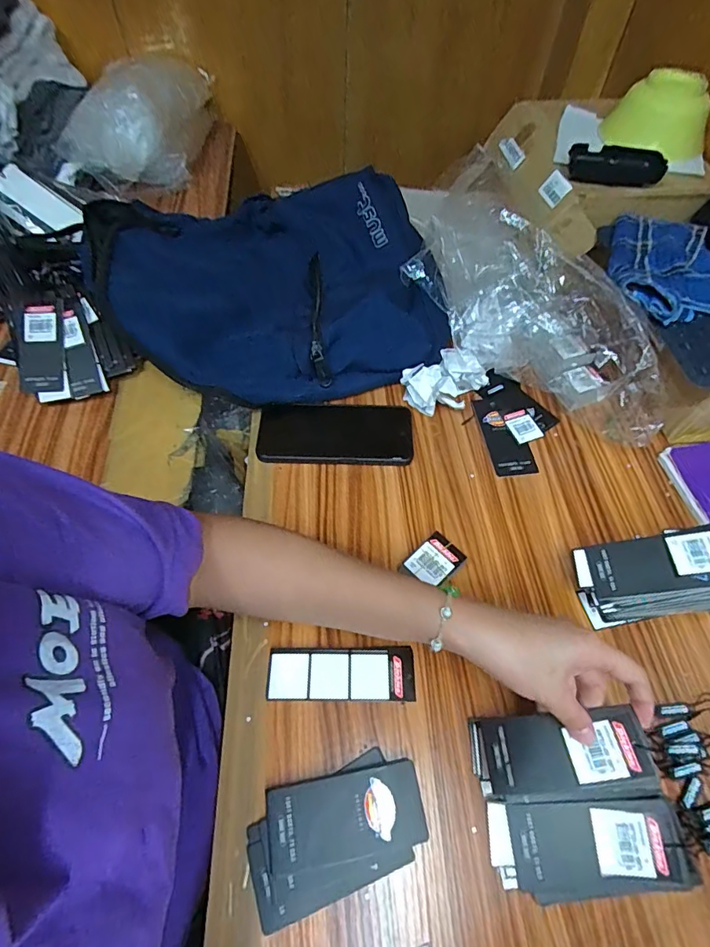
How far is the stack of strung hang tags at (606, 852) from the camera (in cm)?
32.4
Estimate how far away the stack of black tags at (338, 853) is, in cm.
33.1
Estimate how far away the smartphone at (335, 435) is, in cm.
52.0
